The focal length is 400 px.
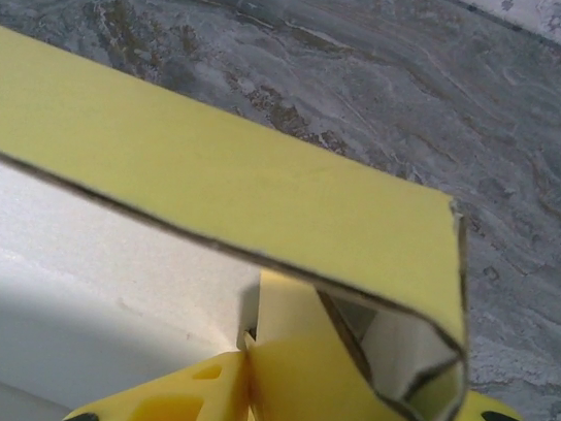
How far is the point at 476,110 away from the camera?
386 mm

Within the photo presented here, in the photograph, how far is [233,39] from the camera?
373mm

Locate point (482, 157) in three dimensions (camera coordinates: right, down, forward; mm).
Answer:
(187, -49, 371)

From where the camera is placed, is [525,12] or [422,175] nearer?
[422,175]

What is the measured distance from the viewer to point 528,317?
33.0 cm

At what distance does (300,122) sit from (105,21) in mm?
196

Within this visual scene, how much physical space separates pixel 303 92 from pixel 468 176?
6.62 inches

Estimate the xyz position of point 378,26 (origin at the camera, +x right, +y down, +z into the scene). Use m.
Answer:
(0.098, -0.183, 0.400)

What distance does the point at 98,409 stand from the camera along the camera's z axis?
66mm

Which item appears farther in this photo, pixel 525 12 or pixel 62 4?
pixel 525 12

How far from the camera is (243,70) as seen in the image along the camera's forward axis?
36.4cm

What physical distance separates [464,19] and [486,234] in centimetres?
23.2

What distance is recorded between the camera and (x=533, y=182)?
14.58 inches

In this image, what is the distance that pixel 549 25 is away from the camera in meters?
0.41

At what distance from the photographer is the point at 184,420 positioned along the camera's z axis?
0.07 m

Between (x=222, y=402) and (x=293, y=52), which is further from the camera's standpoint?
(x=293, y=52)

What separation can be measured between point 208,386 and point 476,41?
45.0cm
